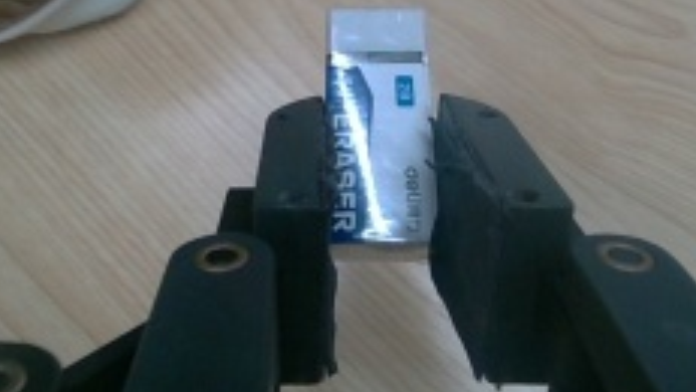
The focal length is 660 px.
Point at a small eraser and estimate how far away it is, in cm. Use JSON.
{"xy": [378, 149], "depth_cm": 9.0}
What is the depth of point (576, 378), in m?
0.068
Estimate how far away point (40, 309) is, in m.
0.151
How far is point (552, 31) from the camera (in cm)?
17.6
